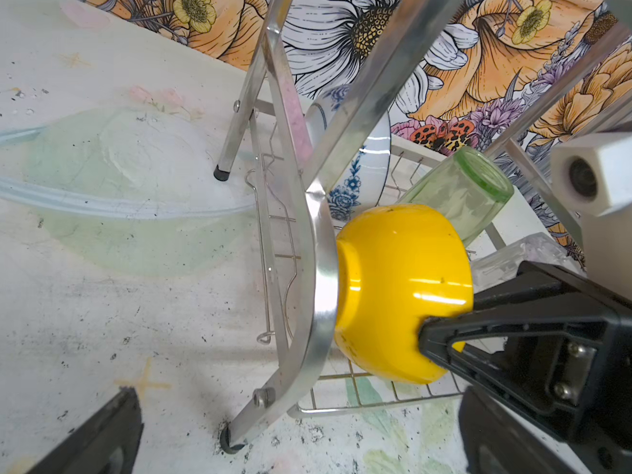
Laying a cloth over one half of the frame, left or right, which half leaves the green tumbler at [461, 196] uncovered?
Answer:
left
To measure how far the green tumbler at [461, 196] is from the gripper, holding the tape's zero end at the gripper, which way would the tape run as seen from the camera, left or right?
Answer:
right
